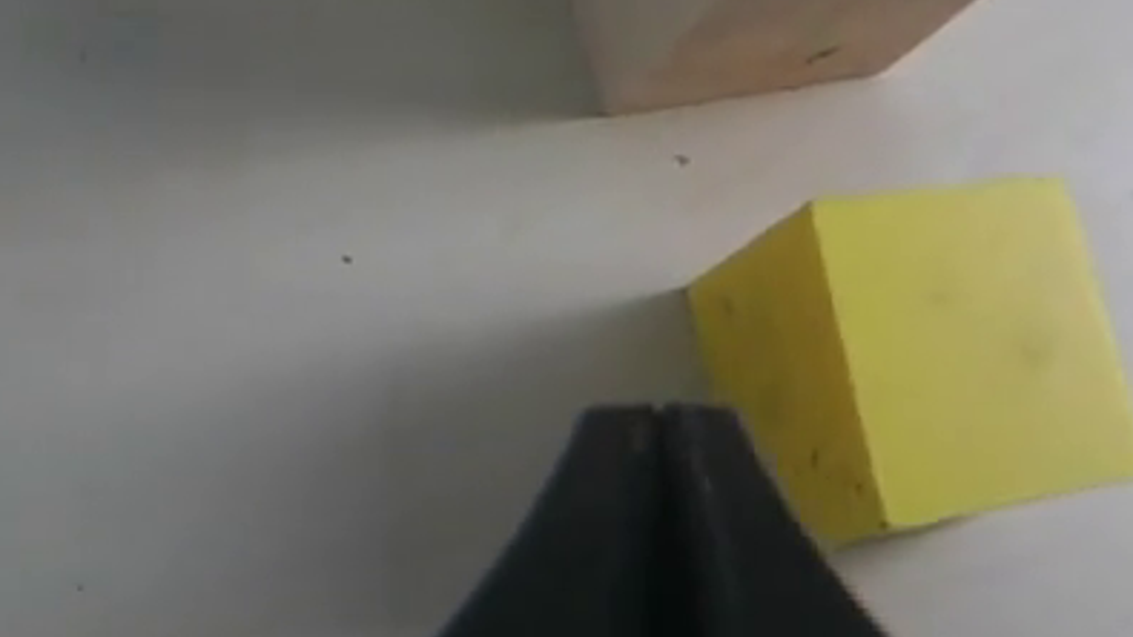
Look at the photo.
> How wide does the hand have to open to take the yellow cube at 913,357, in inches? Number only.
3.1
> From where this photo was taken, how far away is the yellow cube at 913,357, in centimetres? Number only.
25.7
